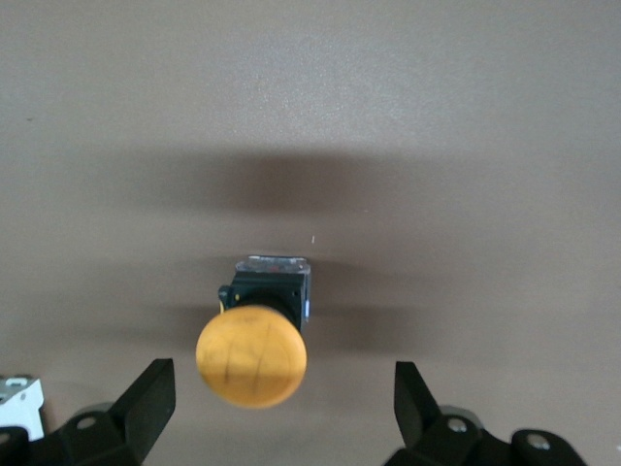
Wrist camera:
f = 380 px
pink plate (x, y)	No pink plate in view.
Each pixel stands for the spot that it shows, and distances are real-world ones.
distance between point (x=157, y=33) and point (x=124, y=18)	0.6 inches.
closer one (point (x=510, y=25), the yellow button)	The yellow button.
